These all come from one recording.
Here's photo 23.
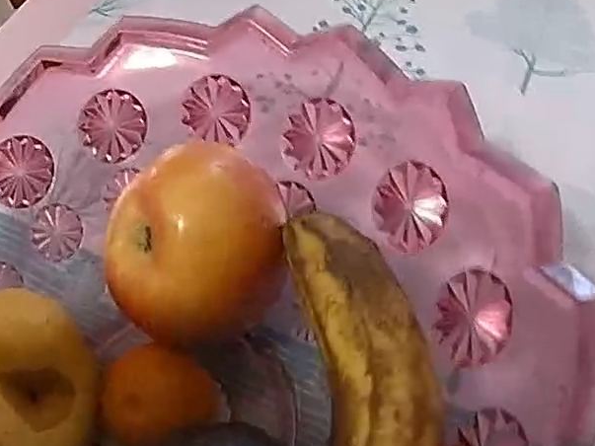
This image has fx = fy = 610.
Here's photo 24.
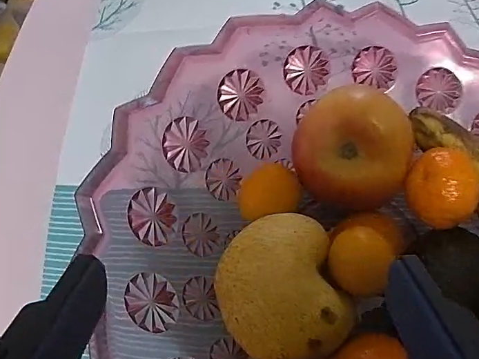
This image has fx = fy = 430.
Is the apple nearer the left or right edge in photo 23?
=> left
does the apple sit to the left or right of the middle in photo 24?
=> right
